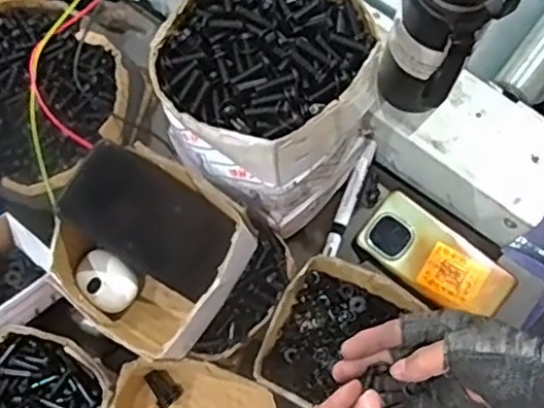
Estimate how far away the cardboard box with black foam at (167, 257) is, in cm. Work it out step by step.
Opposite edges: (60, 195), (224, 304)
Actual size across the line of sight ≈ 17.8 cm
Apparent size = sqrt((224 - 60)^2 + (304 - 195)^2) = 197 px
Focal length ≈ 660 px
Depth = focal length * actual size / apparent size = 660 * 17.8 / 197 = 59.6 cm
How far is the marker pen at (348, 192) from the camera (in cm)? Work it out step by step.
Opposite edges: (371, 140), (327, 257)
Actual size across the line of sight ≈ 13.4 cm
Apparent size = sqrt((371 - 327)^2 + (257 - 140)^2) = 125 px
Depth = focal length * actual size / apparent size = 660 * 13.4 / 125 = 70.8 cm
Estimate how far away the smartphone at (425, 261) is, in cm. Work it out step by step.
Opposite edges: (371, 215), (499, 308)
Actual size across the line of sight ≈ 16.9 cm
Apparent size = sqrt((499 - 371)^2 + (308 - 215)^2) = 158 px
Depth = focal length * actual size / apparent size = 660 * 16.9 / 158 = 70.6 cm
